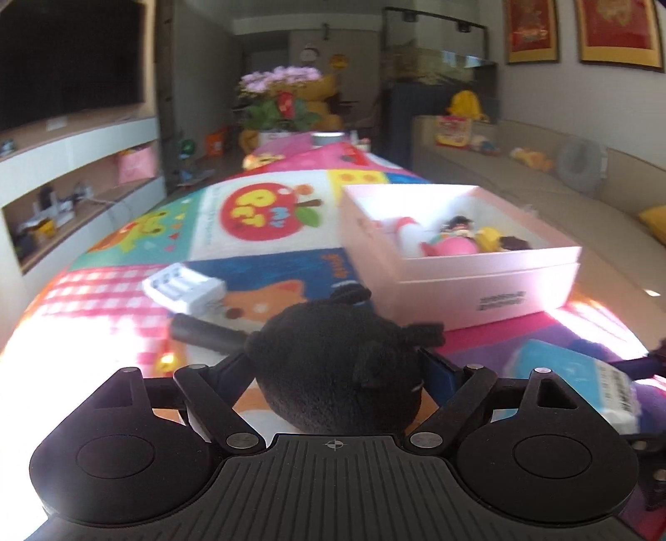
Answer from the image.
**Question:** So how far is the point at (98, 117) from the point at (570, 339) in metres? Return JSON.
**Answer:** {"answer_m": 2.49}

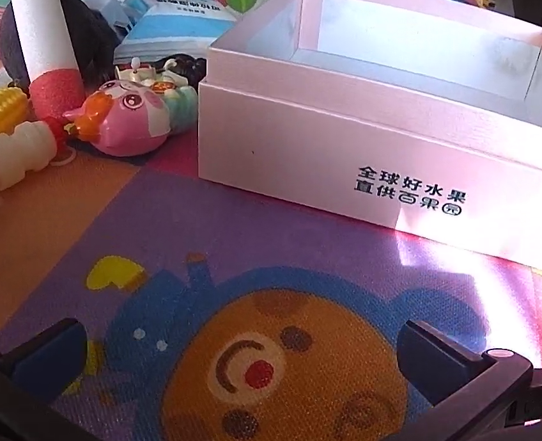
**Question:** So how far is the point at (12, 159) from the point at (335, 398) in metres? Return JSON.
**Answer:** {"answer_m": 0.18}

